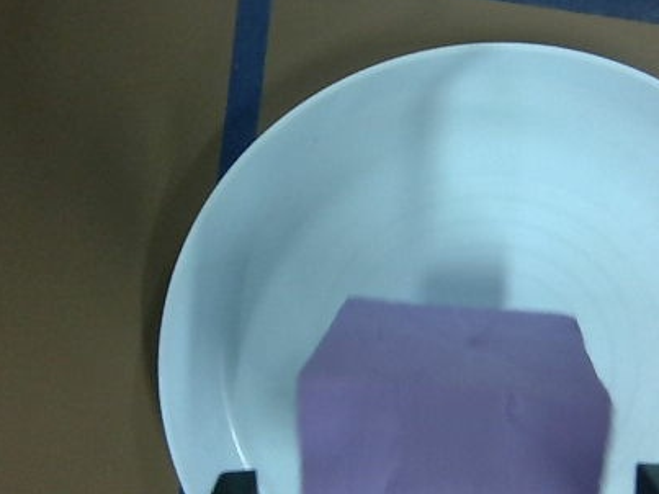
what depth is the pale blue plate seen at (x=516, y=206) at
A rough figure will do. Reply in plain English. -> Somewhere near 0.22 m.
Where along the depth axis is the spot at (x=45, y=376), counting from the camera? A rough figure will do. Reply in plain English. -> 0.26 m from the camera.
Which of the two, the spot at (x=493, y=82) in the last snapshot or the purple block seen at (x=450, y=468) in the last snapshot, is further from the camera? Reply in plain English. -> The spot at (x=493, y=82) in the last snapshot, I'd say.
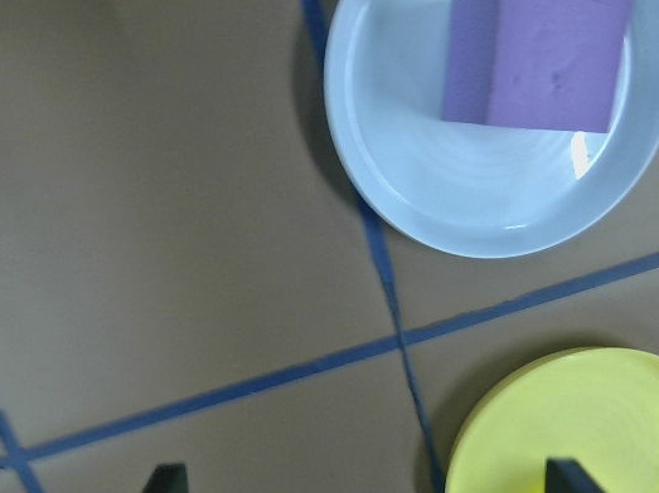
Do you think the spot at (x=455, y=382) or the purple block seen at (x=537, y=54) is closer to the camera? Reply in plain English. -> The purple block seen at (x=537, y=54) is in front.
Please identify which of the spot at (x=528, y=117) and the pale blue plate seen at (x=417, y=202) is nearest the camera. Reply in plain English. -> The spot at (x=528, y=117), it seems.
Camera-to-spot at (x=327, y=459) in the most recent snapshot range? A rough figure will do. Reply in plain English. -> Roughly 0.38 m.
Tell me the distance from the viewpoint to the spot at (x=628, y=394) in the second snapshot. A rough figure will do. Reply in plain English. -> Estimated at 0.39 m.
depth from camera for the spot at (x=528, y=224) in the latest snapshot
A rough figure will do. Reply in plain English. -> The camera is 0.35 m from the spot at (x=528, y=224) in the latest snapshot.
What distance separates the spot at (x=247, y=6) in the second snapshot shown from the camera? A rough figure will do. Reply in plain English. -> Around 0.31 m.
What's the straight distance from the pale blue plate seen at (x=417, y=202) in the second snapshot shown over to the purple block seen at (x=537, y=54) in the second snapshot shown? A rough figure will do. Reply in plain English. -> About 0.10 m apart.
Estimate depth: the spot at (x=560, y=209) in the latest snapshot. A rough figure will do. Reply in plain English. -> Roughly 0.35 m from the viewpoint.
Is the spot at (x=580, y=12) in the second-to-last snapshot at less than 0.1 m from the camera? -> No
